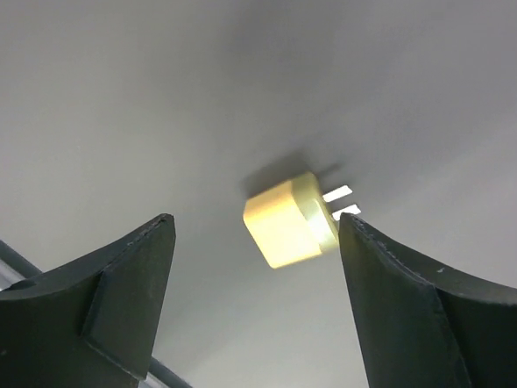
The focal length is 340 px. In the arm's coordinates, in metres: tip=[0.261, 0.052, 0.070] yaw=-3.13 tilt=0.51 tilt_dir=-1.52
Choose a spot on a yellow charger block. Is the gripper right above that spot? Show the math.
Yellow charger block: at (288, 221)
Going straight down, the gripper lands at: (258, 177)
Offset right in the picture ≈ 0.016 m
Offset up in the picture ≈ -0.015 m
Picture right, in the arm's axes = (cos(yaw), sin(yaw)) = (cos(-3.13), sin(-3.13)) = (-1.000, -0.012)
Picture up, in the arm's axes = (-sin(yaw), cos(yaw)) = (0.012, -1.000)
Move = offset right × picture right + offset up × picture up = 0.016 × (-1.000, -0.012) + (-0.015) × (0.012, -1.000) = (-0.016, 0.015) m
Goal = tip + move = (0.261, 0.052) + (-0.016, 0.015) = (0.245, 0.067) m
Distance to move = √((-0.016)² + 0.015²) = 0.022 m
Lined up (within 0.02 m)? 0.022 ≥ 0.02, so no
